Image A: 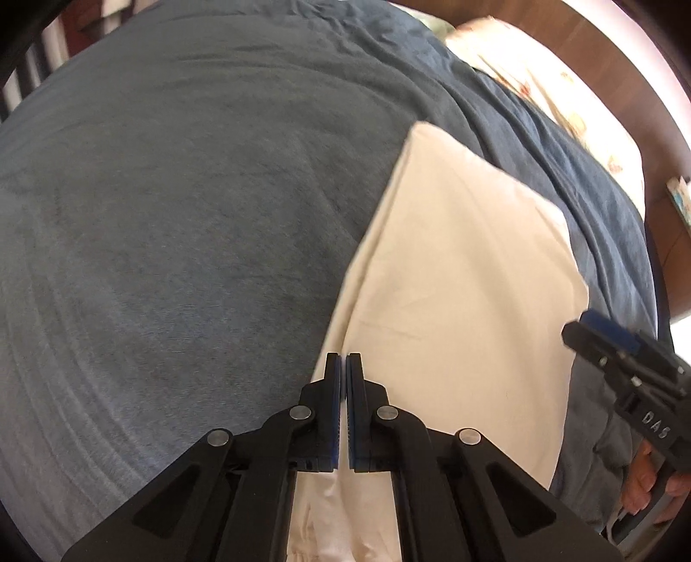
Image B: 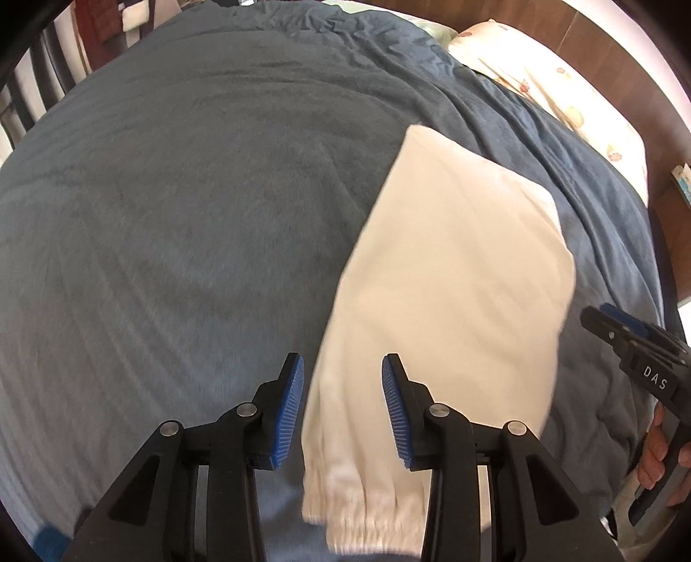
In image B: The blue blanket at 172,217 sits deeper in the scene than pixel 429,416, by 121 mm.
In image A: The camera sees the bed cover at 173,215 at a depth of 145 mm.
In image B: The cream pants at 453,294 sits 184 mm from the camera.
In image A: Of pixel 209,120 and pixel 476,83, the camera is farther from pixel 476,83.
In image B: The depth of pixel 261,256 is 192 mm.
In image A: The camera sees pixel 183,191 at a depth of 152 mm.
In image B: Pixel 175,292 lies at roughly 171 mm from the camera.
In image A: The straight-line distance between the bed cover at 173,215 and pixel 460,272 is 197 mm.
